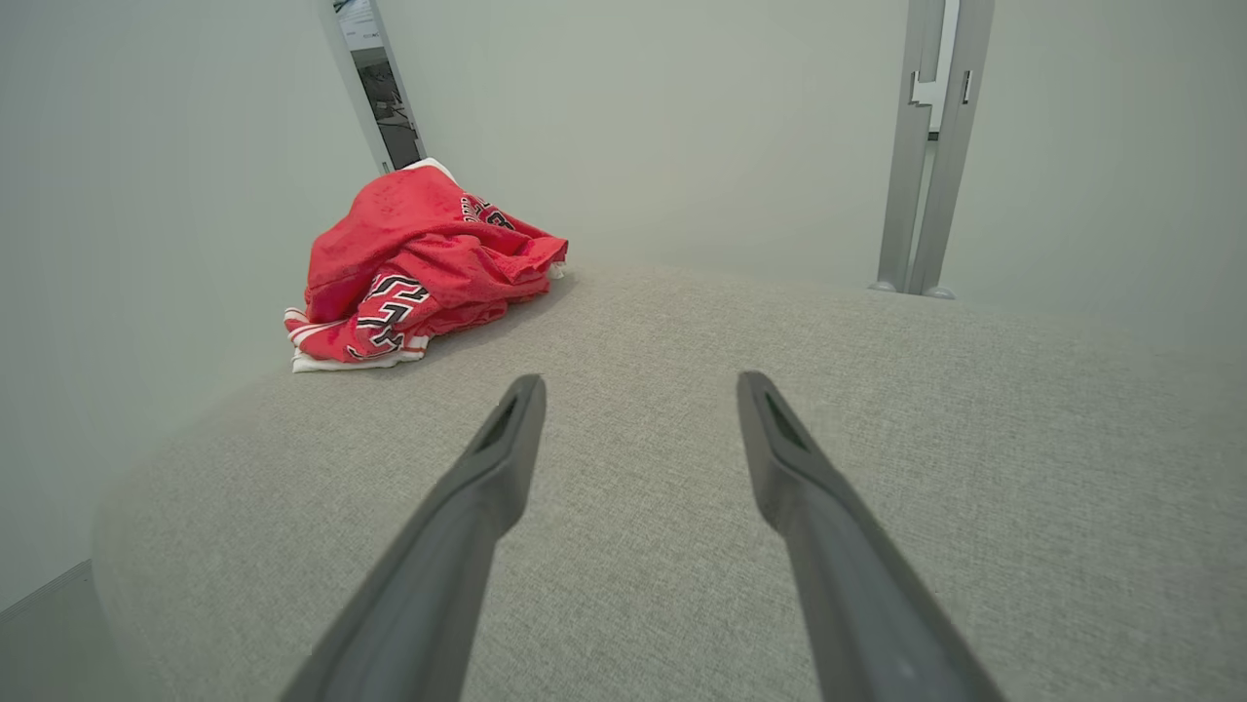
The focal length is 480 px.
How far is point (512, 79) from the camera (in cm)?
85.2
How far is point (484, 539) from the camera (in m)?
0.073
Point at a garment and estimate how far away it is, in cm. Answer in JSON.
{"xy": [426, 259], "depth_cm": 38.4}
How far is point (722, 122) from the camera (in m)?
0.684
